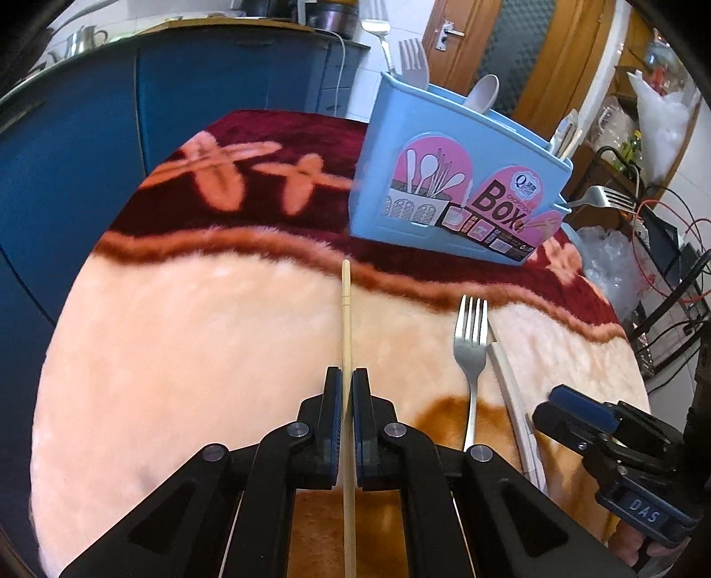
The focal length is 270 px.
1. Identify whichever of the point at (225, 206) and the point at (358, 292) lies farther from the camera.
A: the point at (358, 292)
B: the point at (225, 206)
B: the point at (225, 206)
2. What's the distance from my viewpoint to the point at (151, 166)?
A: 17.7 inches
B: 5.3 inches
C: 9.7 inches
A: 17.7 inches
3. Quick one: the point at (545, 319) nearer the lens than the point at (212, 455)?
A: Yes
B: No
B: No
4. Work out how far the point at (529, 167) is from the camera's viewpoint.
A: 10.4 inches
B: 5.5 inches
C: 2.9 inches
B: 5.5 inches
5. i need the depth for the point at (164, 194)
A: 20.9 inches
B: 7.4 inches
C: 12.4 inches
B: 7.4 inches
